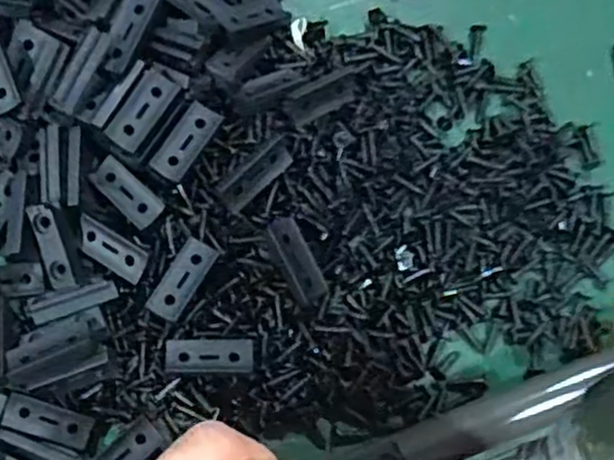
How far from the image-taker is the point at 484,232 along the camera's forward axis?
13.26 inches

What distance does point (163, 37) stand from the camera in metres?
0.310

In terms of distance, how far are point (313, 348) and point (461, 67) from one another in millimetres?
155

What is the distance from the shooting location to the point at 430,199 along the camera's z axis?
1.112ft

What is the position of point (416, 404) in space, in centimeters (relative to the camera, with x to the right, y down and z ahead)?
(4.4, 7.3, 30.2)

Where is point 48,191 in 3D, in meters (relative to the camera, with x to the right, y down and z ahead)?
(-0.106, -0.016, 0.287)

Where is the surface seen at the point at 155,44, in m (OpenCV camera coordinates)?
(-0.064, -0.075, 0.310)

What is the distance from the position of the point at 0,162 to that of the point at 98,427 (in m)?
0.121

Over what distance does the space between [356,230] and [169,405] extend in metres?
0.111

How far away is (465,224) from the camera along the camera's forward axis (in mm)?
337

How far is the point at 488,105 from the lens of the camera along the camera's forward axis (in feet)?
1.196

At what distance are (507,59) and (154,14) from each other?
168 millimetres

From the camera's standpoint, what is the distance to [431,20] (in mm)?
374

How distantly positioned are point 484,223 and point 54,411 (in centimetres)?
20.2

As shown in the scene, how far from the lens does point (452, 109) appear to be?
0.359 m

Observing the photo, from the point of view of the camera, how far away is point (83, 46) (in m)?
0.295

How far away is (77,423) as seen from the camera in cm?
26.9

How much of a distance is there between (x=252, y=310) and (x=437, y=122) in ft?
0.409
